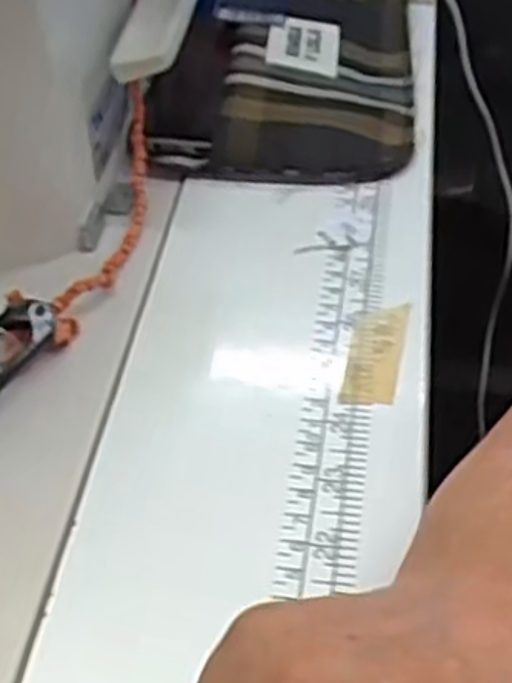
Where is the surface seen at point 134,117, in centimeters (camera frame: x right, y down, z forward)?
(-5.3, -9.7, 43.0)

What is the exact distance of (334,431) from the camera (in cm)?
31.7

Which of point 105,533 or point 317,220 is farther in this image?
point 317,220

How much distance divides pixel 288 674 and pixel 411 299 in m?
0.214

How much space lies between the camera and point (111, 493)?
299 millimetres

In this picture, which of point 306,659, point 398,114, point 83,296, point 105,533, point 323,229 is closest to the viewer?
point 306,659

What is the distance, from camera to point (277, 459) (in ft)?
1.011

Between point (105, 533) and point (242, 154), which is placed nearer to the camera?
point (105, 533)

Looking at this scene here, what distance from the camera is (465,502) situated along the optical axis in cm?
23.6

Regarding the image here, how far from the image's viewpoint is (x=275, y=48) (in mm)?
477

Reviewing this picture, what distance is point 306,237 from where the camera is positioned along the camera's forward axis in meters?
0.396

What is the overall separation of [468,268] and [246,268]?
61.6 cm

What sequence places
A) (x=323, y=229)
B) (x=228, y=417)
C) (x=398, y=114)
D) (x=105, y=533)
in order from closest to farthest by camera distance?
(x=105, y=533) → (x=228, y=417) → (x=323, y=229) → (x=398, y=114)

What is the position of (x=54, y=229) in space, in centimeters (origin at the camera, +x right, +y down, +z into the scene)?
(-7.9, -4.3, 38.2)

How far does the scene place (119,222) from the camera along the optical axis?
15.95 inches

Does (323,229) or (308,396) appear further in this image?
(323,229)

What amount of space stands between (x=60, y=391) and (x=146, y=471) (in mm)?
49

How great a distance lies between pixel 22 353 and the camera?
334 millimetres

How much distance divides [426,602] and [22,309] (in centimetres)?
20.2

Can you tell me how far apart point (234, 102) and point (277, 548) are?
0.233 meters

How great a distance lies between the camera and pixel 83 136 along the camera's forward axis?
0.382 metres

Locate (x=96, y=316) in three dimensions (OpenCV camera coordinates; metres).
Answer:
(-0.059, -0.009, 0.359)

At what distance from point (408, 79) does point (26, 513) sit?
29.9cm
